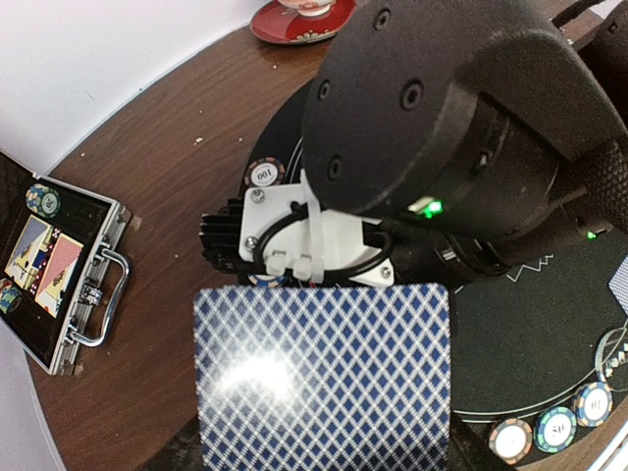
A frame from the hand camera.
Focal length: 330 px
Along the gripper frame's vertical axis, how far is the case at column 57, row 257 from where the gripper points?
Go 5 cm down.
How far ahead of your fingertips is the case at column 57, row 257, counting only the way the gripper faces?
Estimated 20 cm.
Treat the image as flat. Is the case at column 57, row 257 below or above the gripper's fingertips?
The case at column 57, row 257 appears above the gripper's fingertips in the image.
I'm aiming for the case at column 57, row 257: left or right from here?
Pretty sure it's left.
